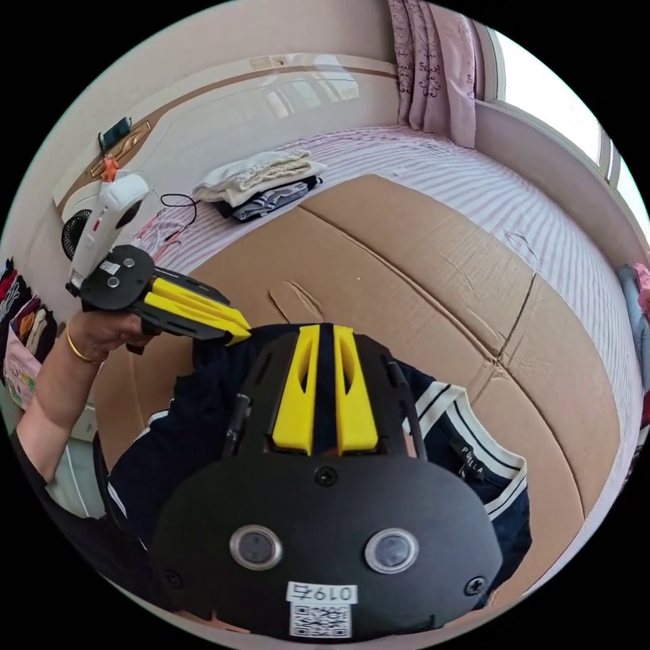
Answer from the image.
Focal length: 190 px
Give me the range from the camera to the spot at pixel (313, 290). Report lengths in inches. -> ~12.9 inches
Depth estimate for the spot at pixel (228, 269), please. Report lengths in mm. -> ~389 millimeters
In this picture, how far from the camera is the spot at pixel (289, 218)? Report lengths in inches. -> ~17.5 inches
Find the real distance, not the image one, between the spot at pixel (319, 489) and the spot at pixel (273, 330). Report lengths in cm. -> ~27.1 centimeters
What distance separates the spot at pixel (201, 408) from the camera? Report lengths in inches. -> ~9.2 inches
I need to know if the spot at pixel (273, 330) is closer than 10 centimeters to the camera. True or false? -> false
